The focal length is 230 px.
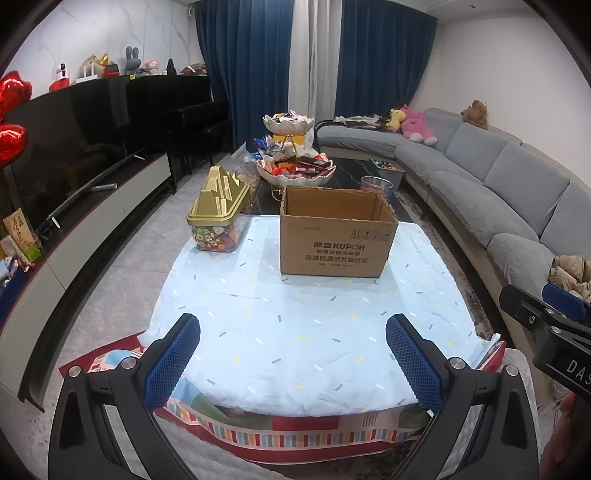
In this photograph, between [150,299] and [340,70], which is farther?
[340,70]

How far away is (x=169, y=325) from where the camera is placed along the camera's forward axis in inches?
15.31

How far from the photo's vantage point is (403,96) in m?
2.15

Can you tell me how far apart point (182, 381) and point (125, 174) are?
154.3 centimetres

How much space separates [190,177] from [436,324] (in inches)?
92.17

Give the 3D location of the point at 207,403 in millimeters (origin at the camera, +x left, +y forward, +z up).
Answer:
(140, 292, -248)

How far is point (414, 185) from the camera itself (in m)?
1.60

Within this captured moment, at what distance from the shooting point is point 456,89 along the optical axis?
1606 millimetres

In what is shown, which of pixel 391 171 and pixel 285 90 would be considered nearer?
pixel 391 171

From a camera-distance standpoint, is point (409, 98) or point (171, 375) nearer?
point (171, 375)

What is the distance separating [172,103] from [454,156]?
2746 mm

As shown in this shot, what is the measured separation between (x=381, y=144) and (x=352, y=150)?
0.28m

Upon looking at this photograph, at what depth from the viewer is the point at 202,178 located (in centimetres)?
204.0

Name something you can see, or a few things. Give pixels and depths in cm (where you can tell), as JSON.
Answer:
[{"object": "open cardboard box", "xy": [334, 240], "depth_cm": 44.0}, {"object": "pale blue cloth", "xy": [296, 314], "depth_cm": 43.0}, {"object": "clear candy tub", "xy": [218, 218]}, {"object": "red patterned cloth", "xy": [296, 432], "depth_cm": 34.3}, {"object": "dark TV", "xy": [74, 148]}]

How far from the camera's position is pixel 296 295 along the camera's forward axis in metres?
0.47

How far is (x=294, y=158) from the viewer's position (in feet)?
2.65

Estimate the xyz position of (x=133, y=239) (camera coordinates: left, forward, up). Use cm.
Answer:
(108.5, 127.2, 7.8)

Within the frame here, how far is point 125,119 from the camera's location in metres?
1.23
